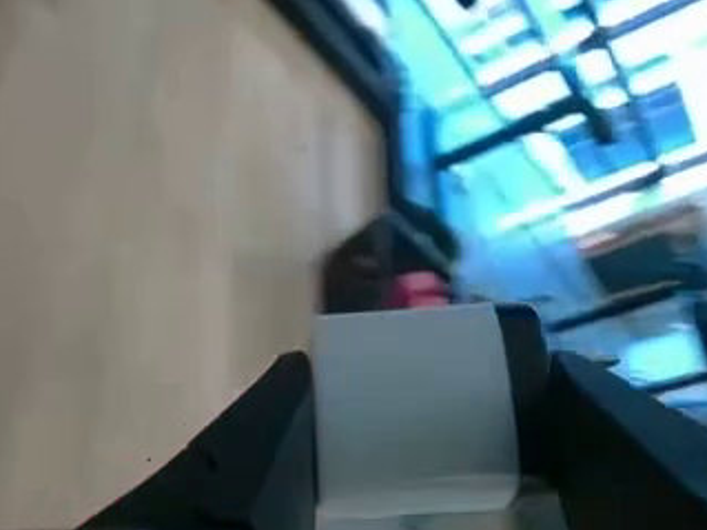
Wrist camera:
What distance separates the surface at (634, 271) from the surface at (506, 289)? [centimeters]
81 centimetres

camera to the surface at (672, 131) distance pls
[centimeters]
420 centimetres

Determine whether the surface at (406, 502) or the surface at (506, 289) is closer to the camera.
the surface at (406, 502)

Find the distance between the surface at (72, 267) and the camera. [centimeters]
29 centimetres

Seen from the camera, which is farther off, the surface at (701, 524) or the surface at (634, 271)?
the surface at (634, 271)

